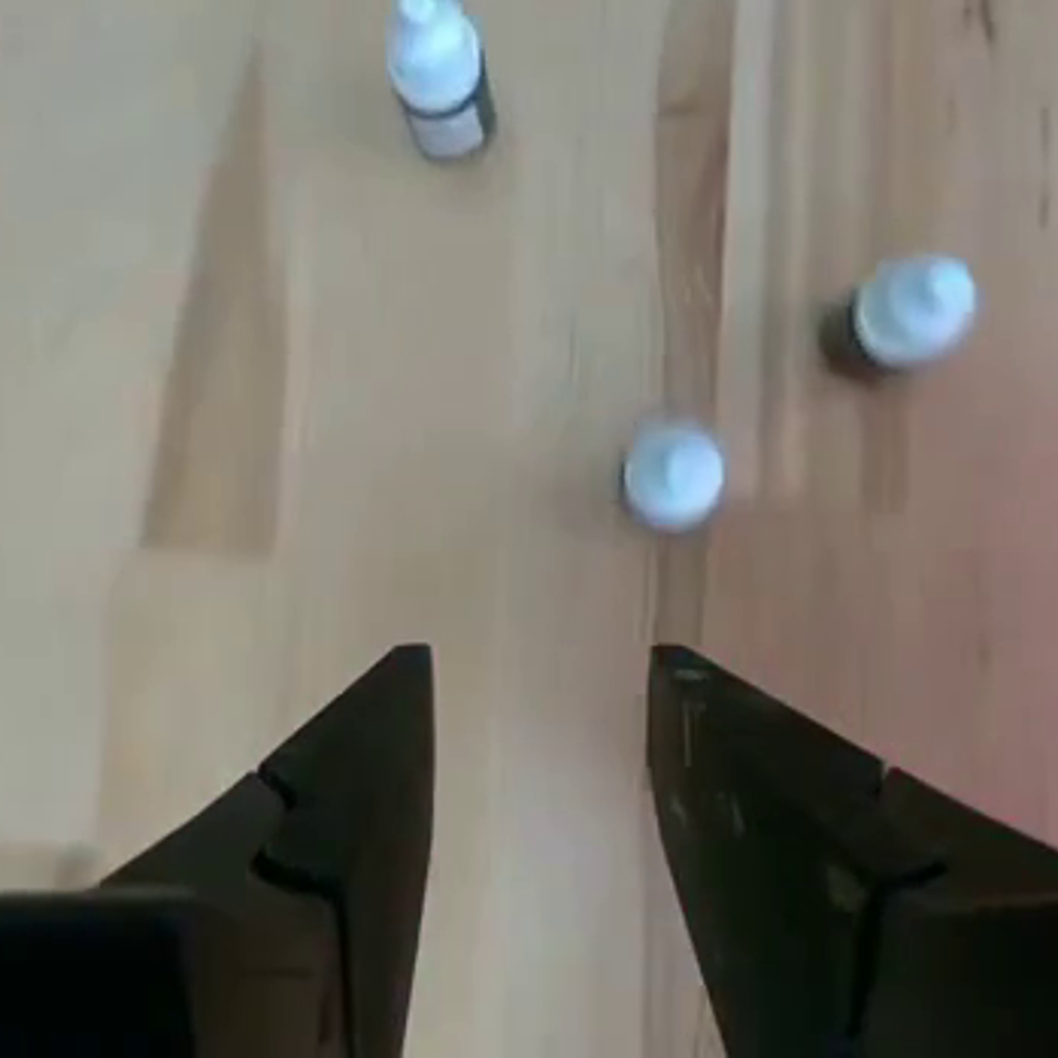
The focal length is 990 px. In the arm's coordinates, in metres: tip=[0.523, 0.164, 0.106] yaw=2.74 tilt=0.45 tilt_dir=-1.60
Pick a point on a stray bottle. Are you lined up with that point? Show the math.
Stray bottle: pixel (901, 325)
Where the gripper would land: (593, 629)
Error right in the picture ≈ 0.054 m
Error up in the picture ≈ 0.054 m
Picture right, in the arm's axes = (cos(yaw), sin(yaw)) = (cos(2.74), sin(2.74)) = (-0.920, 0.391)
Picture up, in the arm's axes = (-sin(yaw), cos(yaw)) = (-0.391, -0.920)
Move = error right × picture right + error up × picture up = 0.054 × (-0.920, 0.391) + 0.054 × (-0.391, -0.920) = (-0.071, -0.029) m
Goal = tip + move = (0.523, 0.164) + (-0.071, -0.029) = (0.452, 0.135) m
Distance to move = √((-0.071)² + (-0.029)²) = 0.077 m
Lined up (within 0.02 m)? 0.077 ≥ 0.02, so no
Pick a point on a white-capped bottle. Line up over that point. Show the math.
White-capped bottle: pixel (435, 59)
Where the gripper would land: (593, 629)
Error right in the picture ≈ -0.026 m
Error up in the picture ≈ 0.104 m
Picture right, in the arm's axes = (cos(yaw), sin(yaw)) = (cos(2.74), sin(2.74)) = (-0.920, 0.391)
Picture up, in the arm's axes = (-sin(yaw), cos(yaw)) = (-0.391, -0.920)
Move = error right × picture right + error up × picture up = -0.026 × (-0.920, 0.391) + 0.104 × (-0.391, -0.920) = (-0.017, -0.106) m
Goal = tip + move = (0.523, 0.164) + (-0.017, -0.106) = (0.506, 0.058) m
Distance to move = √((-0.017)² + (-0.106)²) = 0.107 m
Already lined up (within 0.02 m)? 0.107 ≥ 0.02, so no
